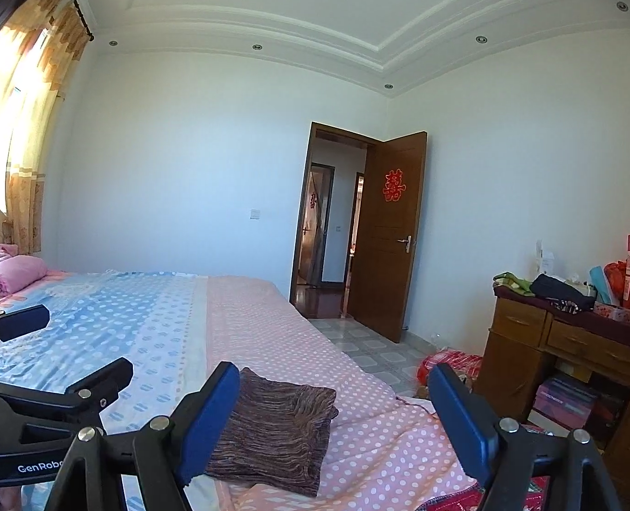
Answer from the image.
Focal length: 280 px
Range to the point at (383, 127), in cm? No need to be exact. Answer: 311 cm
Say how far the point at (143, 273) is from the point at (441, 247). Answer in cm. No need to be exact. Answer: 230 cm
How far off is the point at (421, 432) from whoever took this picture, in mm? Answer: 400 mm
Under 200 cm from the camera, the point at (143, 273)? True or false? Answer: True
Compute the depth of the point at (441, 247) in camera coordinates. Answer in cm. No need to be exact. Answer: 226 cm
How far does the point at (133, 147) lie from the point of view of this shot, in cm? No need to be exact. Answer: 218 cm
